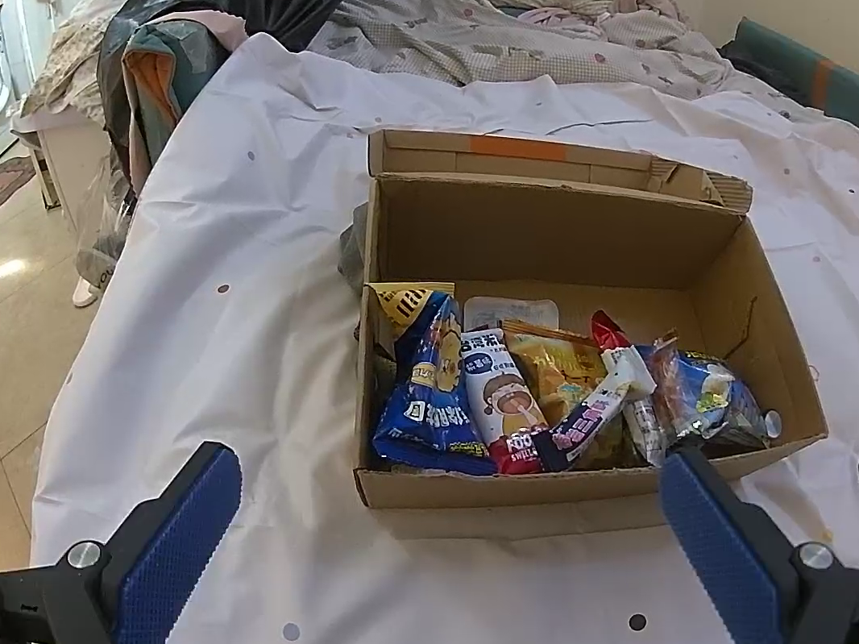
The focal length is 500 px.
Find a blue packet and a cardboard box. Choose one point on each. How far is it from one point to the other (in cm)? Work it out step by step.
Blue packet: at (425, 428), depth ≈ 21.2 cm
Cardboard box: at (645, 238), depth ≈ 35.1 cm
Offset in the image plane ≈ 18.9 cm
Depth offset = 35.1 - 21.2 = 13.9 cm
Distance = √(offset in the image plane² + depth offset²) = √(18.9² + 13.9²) = 23.5 cm
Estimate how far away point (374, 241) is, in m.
0.280
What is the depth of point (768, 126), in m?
0.717
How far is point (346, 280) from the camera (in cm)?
42.0
